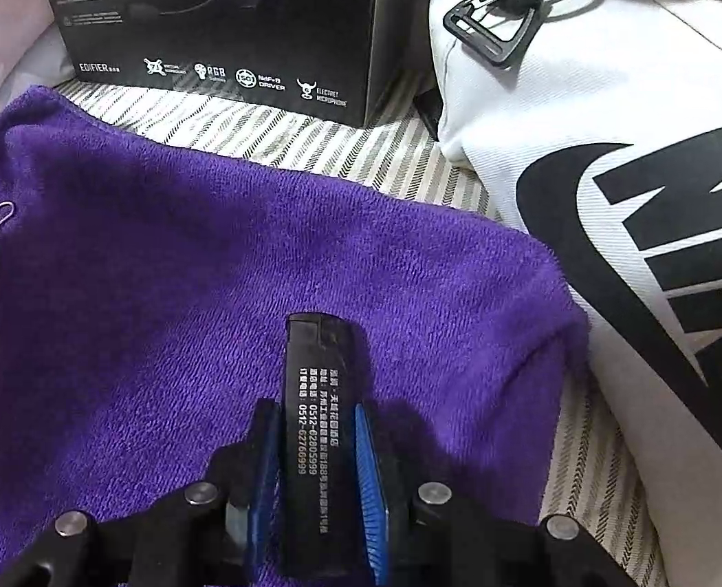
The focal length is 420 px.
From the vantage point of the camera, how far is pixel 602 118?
0.318 feet

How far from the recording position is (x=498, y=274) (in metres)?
0.121

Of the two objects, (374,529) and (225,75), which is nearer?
(374,529)

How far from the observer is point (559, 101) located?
0.358 ft

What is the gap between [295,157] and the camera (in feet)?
0.628

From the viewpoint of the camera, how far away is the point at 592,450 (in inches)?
5.22

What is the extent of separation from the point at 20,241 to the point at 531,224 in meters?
0.213

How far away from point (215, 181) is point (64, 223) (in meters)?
0.084

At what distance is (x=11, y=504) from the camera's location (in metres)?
0.096

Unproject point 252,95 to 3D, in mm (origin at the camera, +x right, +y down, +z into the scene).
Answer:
(-57, -107, 205)

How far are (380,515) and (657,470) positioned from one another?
0.099 metres

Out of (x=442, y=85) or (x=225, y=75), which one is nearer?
(x=442, y=85)

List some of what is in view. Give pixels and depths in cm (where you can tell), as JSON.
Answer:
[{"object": "towel", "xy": [171, 285], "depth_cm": 14.3}, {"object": "white Nike bag", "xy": [687, 251]}, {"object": "slim black lighter", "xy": [317, 430], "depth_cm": 11.4}]

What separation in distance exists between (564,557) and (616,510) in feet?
0.309

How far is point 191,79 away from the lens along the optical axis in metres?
0.204

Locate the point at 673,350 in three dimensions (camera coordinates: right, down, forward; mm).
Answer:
(84, 14, 90)

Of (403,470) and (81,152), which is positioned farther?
(81,152)

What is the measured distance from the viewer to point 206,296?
14.2 centimetres
